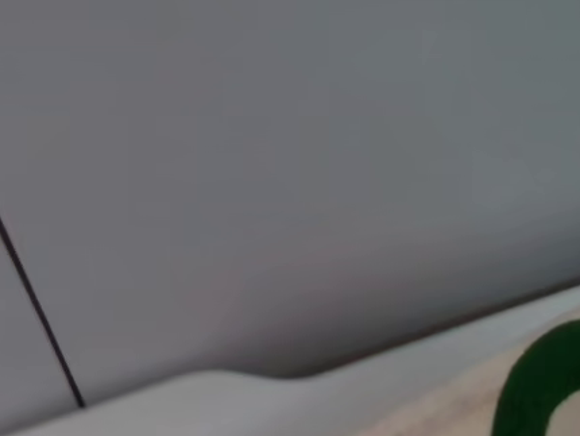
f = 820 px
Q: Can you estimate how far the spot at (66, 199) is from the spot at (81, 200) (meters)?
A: Approx. 0.005m.
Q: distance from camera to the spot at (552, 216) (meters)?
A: Approx. 0.416m.
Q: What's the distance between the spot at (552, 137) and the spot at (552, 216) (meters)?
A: Approx. 0.064m.
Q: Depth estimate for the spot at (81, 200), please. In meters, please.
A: Approx. 0.300m.
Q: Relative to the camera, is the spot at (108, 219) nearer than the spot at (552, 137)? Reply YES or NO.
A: YES.
